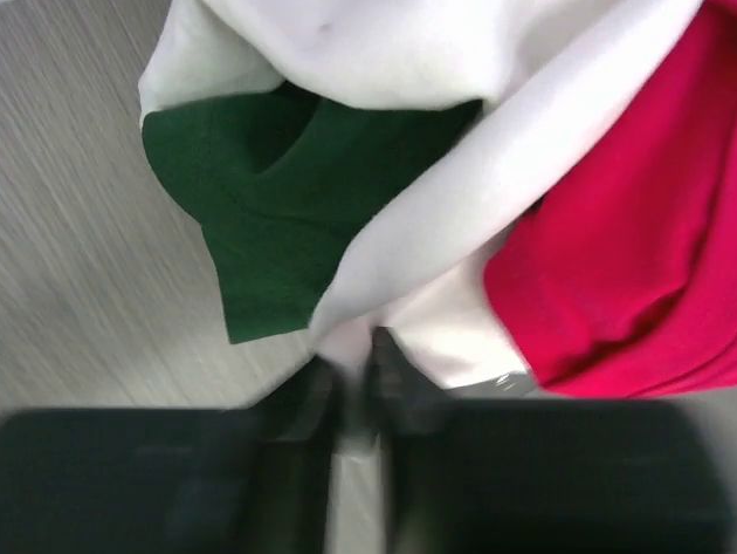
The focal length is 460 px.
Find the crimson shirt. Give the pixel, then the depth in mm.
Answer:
(627, 255), 126 mm

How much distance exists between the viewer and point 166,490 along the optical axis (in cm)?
3.0

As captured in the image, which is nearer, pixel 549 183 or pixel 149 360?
pixel 549 183

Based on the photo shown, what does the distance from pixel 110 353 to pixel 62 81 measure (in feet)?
0.448

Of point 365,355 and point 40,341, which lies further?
point 40,341

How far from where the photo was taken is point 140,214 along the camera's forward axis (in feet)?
0.777

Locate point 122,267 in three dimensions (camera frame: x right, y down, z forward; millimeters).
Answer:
(-129, -5, 239)

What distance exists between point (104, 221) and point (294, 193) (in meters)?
0.147

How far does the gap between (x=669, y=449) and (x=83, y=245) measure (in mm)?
260

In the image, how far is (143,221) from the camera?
23.8cm

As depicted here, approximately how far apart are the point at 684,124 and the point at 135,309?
9.85 inches

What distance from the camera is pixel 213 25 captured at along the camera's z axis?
0.124 meters

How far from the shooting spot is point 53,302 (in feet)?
0.762

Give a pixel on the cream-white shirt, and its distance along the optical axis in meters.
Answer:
[463,68], 0.106 meters

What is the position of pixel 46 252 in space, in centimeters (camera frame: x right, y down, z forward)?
(-16.0, -1.2, 22.6)

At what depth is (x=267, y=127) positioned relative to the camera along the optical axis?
142 mm

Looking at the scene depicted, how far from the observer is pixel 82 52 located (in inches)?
8.40

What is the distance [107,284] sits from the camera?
0.239 m

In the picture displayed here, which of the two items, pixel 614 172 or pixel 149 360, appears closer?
pixel 614 172
